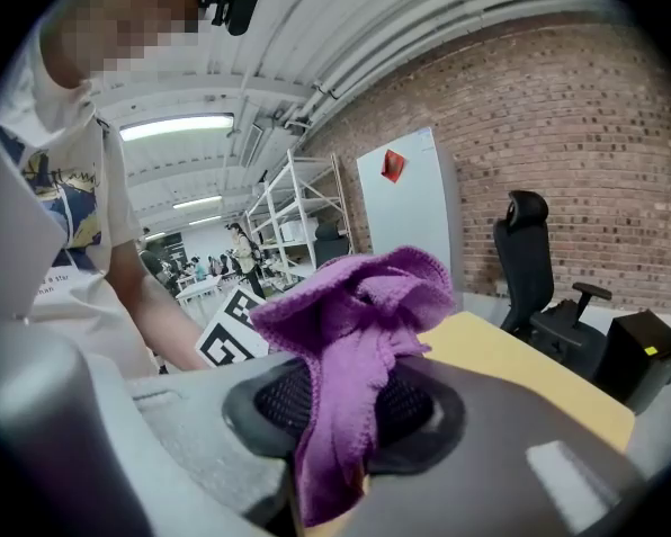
(1) What's nearer the camera in this picture, the point at x=295, y=139 or the point at x=400, y=235?
(A) the point at x=295, y=139 (B) the point at x=400, y=235
Solution: (B) the point at x=400, y=235
(2) Tell me whether the point at x=436, y=128 is closer to the camera than the point at x=311, y=213.
(A) Yes (B) No
Solution: (A) Yes
(3) Report the point-to-point distance between the point at x=311, y=213 and the point at x=400, y=235.
(A) 18 feet (B) 7 feet (C) 11 feet (D) 30 feet
Solution: (B) 7 feet
(4) Are the camera and the point at x=336, y=211 separated by more than 3 feet?
(A) Yes (B) No
Solution: (A) Yes
